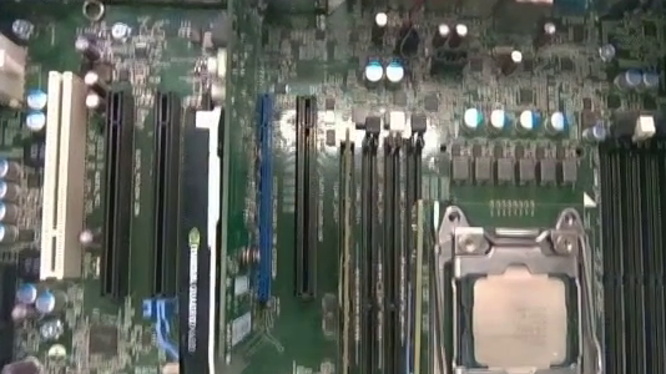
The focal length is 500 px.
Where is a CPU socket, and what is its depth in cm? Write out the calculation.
Location: (515, 348)
Edge pixels: (434, 320), (593, 320)
Size in pixels = 593 - 434 = 159 px
Actual size ≈ 7.4 cm
Distance from the camera = focal length × actual size / size in pixels = 500 × 7.4 / 159 = 23.3 cm
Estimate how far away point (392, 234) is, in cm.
22.4
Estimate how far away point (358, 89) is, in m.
0.228
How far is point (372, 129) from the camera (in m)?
0.208
